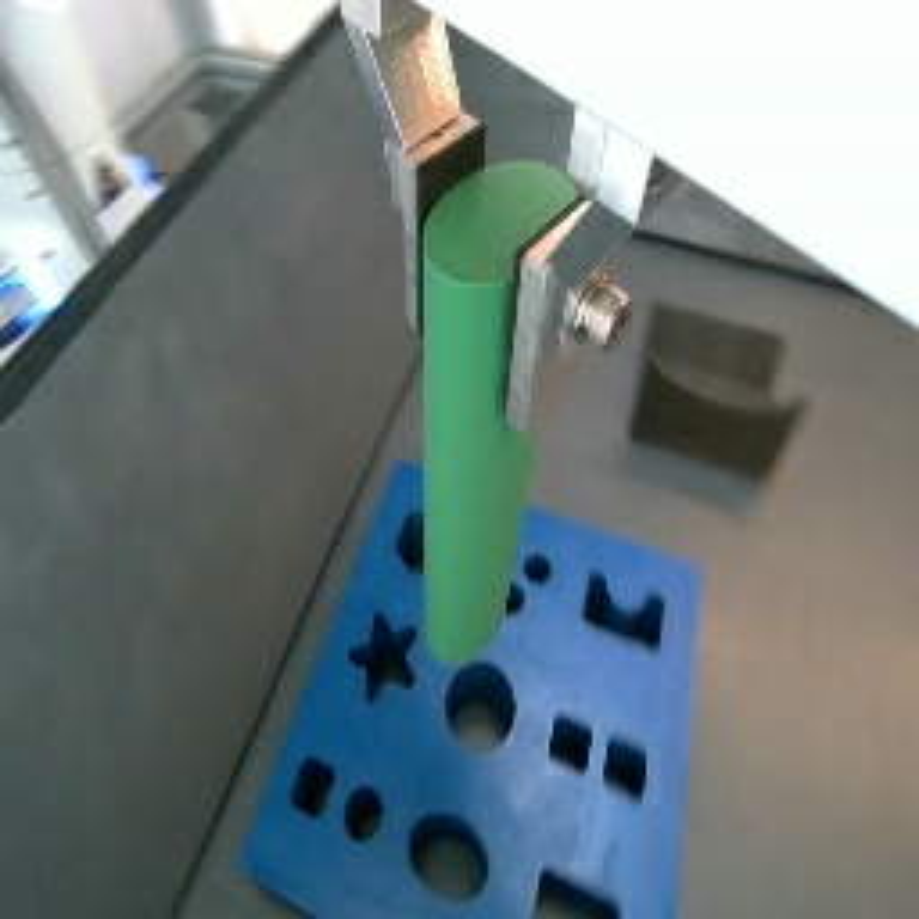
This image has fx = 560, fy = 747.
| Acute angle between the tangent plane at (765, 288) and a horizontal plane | 0° |
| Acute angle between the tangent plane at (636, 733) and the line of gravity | 88° |
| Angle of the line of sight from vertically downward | 39° |
